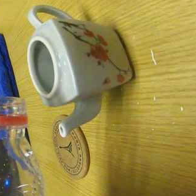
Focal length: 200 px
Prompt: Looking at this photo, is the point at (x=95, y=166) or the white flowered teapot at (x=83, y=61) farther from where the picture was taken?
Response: point at (x=95, y=166)

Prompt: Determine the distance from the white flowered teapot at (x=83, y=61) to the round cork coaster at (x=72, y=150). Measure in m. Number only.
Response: 0.173

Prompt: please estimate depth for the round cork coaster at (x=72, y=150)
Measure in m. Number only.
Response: 0.251

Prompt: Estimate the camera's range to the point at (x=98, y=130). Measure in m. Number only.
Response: 0.207

